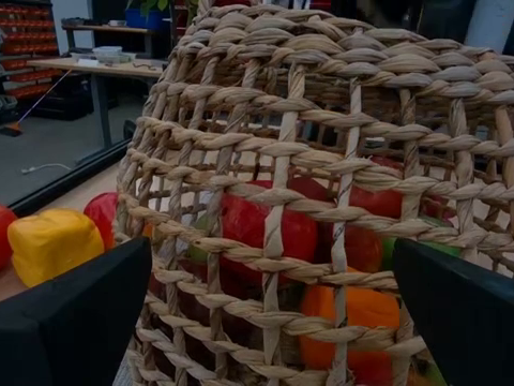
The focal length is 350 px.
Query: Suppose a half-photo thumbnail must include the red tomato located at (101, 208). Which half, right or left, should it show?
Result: left
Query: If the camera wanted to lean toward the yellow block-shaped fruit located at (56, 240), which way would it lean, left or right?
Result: left
